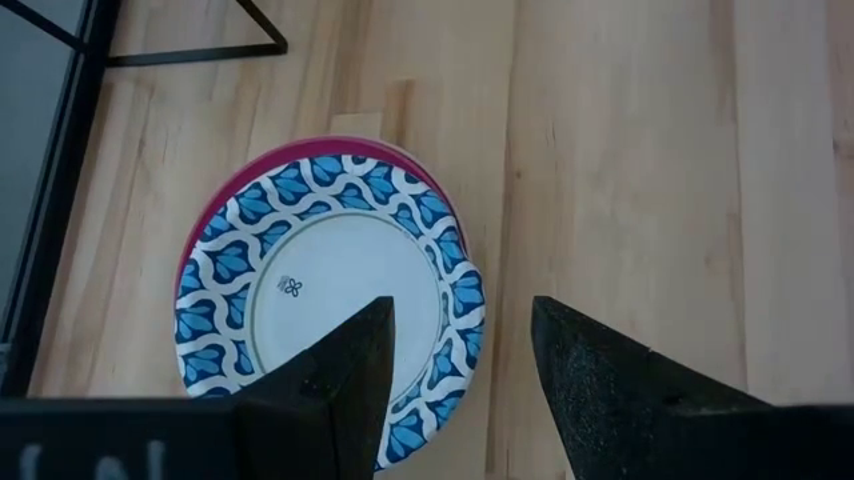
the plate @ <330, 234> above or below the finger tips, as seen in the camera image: above
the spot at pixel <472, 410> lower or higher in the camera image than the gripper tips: lower
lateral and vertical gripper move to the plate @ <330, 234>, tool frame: 80 mm to the left / 41 mm down
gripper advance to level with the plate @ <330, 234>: 188 mm
